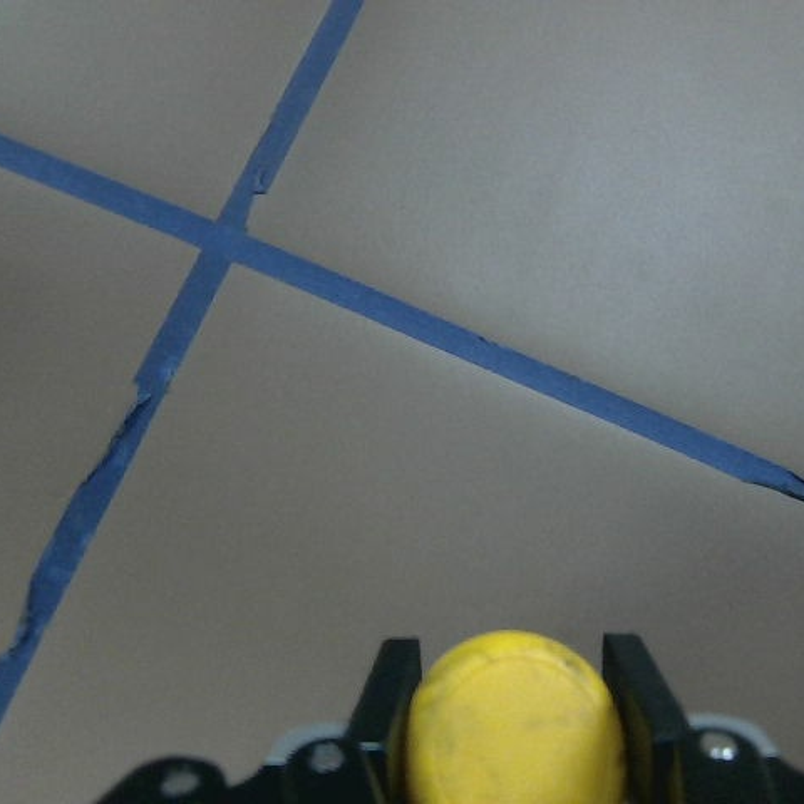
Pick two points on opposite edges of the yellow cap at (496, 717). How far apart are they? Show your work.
Actual span: about 3.5 cm
Opposite edges: (411, 717), (617, 717)
Span in the image = 617 - 411 = 206 px
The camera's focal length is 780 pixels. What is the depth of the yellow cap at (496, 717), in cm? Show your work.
Depth = focal length * actual span / span in the image = 780 * 3.5 / 206 = 13.3 cm
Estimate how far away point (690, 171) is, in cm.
27.7
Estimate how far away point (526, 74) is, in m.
0.274
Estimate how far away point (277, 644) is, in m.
0.220
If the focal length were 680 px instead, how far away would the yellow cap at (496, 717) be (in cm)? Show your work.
Depth = focal length * actual span / span in the image = 680 * 3.5 / 206 = 11.6 cm
